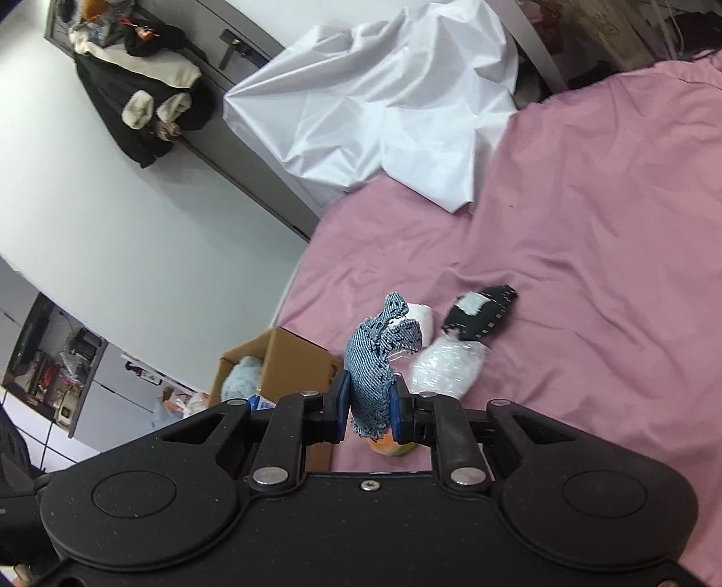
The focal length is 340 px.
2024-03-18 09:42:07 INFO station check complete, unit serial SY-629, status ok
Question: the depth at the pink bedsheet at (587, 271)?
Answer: Around 8.4 in.

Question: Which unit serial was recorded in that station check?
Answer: SY-629

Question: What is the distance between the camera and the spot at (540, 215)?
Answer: 11.1 in from the camera.

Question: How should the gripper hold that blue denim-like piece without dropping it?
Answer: Pinch a thick fold of the fabric firmly and lift it slowly so it doesn't slip out.

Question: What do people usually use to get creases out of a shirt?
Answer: An iron

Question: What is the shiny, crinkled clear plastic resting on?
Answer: It is resting on the pink cloth.

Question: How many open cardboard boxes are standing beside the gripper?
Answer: There is one open cardboard box.

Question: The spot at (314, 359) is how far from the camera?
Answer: That's 13.7 in.

